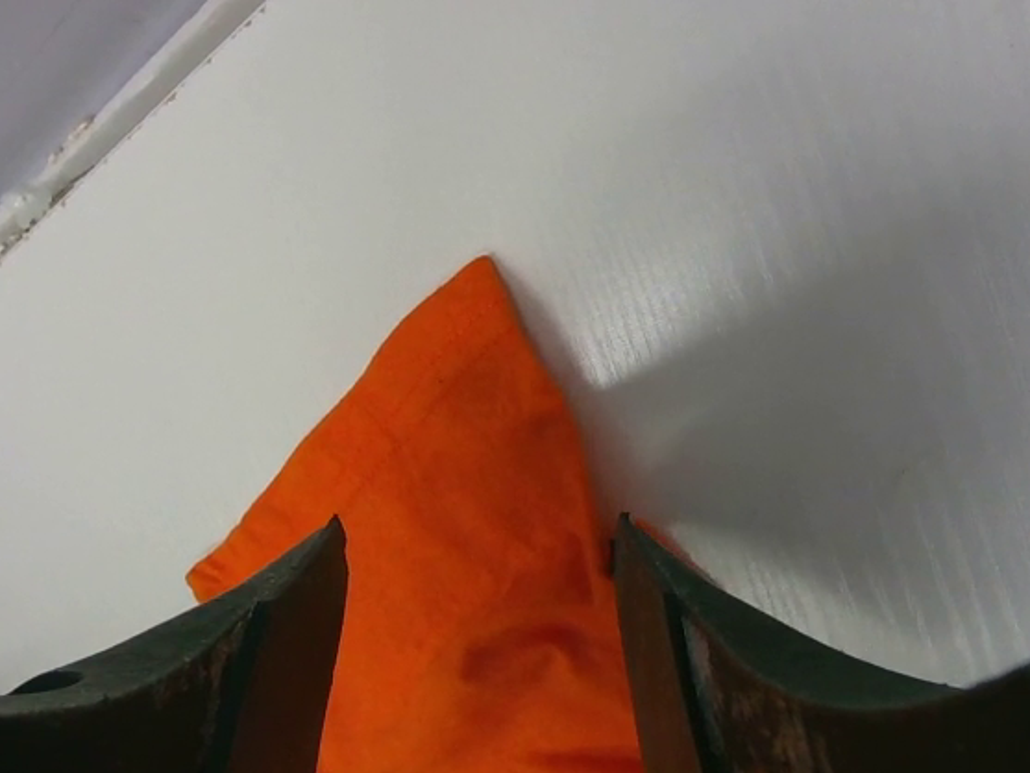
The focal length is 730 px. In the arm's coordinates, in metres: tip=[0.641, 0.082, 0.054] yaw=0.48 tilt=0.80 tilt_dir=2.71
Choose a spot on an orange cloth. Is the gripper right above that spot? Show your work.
Orange cloth: pixel (479, 766)
Going straight down, the gripper lands at: (536, 508)
Offset right in the image ≈ -0.017 m
Offset up in the image ≈ -0.079 m
Image right, in the arm's axes = (cos(yaw), sin(yaw)) = (cos(0.48), sin(0.48)) = (0.887, 0.462)
Image up, in the arm's axes = (-sin(yaw), cos(yaw)) = (-0.462, 0.887)
Move = offset right * image right + offset up * image up = -0.017 * (0.887, 0.462) + (-0.079) * (-0.462, 0.887) = (0.021, -0.078) m
Goal = tip + move = (0.641, 0.082) + (0.021, -0.078) = (0.662, 0.004) m
Distance to move = sqrt(0.021^2 + (-0.078)^2) = 0.081 m
Lined up (within 0.02 m)? 0.081 >= 0.02, so no
